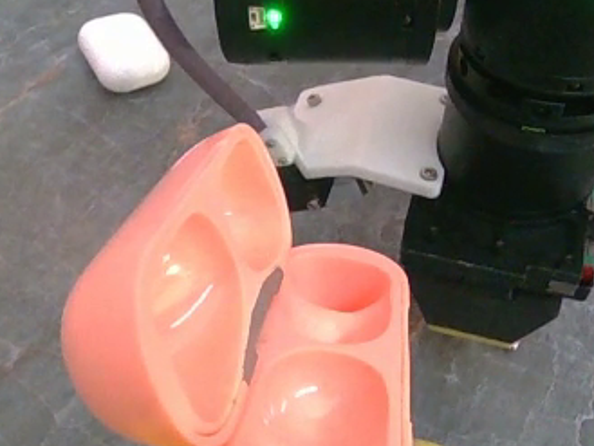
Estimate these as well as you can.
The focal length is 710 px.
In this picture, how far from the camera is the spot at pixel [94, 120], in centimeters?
Looking through the camera, the spot at pixel [94, 120] is about 41.1 centimeters away.
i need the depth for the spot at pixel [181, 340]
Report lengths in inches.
The camera sees the spot at pixel [181, 340] at a depth of 3.0 inches.
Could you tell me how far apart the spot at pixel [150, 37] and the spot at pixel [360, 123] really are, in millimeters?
The direct distance between the spot at pixel [150, 37] and the spot at pixel [360, 123] works out to 211 millimeters.
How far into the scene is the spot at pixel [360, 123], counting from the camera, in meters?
The z-distance from the camera to the spot at pixel [360, 123] is 0.272 meters.
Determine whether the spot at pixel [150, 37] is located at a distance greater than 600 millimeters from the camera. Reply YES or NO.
NO
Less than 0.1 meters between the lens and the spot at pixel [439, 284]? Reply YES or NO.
NO
